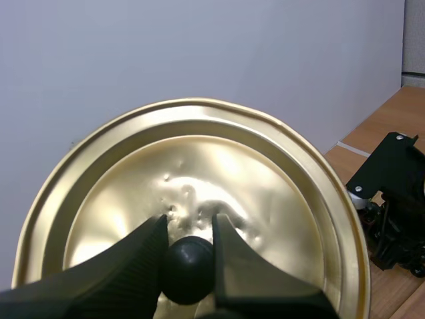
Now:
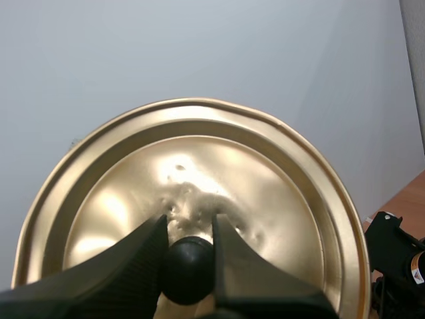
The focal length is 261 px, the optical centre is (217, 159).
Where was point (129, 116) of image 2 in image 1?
moved
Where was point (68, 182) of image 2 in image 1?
moved
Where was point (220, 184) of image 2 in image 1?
moved
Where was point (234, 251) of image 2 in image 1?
on the gripper
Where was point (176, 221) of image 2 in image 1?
moved
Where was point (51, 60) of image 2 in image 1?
out of view
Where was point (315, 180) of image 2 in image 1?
moved
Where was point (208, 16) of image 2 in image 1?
out of view
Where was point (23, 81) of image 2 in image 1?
out of view
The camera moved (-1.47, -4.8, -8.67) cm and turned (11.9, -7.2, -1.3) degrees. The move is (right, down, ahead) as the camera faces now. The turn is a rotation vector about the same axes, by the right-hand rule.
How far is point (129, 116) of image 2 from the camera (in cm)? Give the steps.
Match in image 1: it moved, so can't triangulate
Estimated depth ≈ 13.8 cm
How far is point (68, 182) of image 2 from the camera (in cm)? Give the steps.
Match in image 1: it moved, so can't triangulate
Estimated depth ≈ 13.2 cm
